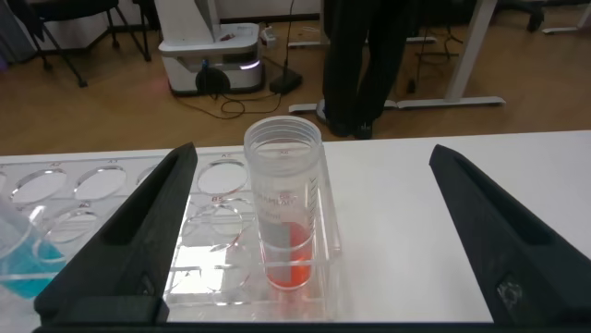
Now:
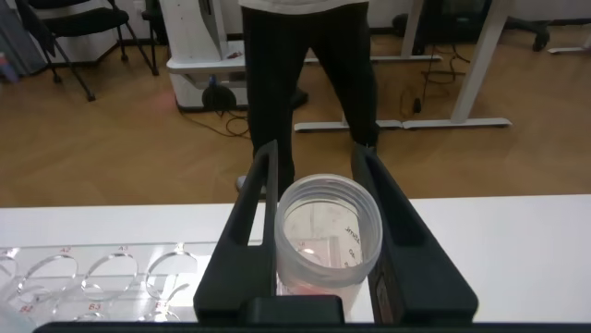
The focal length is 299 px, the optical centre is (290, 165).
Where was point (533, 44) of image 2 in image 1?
[527, 25]
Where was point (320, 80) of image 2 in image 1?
[315, 62]
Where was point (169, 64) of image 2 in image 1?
[161, 47]
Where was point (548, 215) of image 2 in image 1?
[531, 149]
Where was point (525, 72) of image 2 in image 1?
[519, 52]
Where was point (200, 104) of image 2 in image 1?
[194, 88]
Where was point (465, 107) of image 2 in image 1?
[459, 87]
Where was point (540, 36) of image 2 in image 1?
[534, 17]
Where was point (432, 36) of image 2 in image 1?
[428, 18]
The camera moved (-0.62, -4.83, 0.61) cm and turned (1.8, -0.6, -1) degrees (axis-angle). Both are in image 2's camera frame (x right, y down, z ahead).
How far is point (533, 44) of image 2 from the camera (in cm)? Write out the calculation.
In image 1: (527, 25)
Lens distortion: small
Corrected for the turn = (527, 25) rotated by (-1.8, 0.6, 1) degrees = (531, 39)
Shift in y = 39 − 44 = -5 px, too small to triangulate
Estimated depth ≈ 244.3 cm
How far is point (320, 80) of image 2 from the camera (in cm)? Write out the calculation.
In image 1: (315, 62)
Lens distortion: small
Corrected for the turn = (315, 62) rotated by (-1.8, 0.6, 1) degrees = (320, 73)
Shift in y = 73 − 80 = -7 px, too small to triangulate
Estimated depth ≈ 214.8 cm
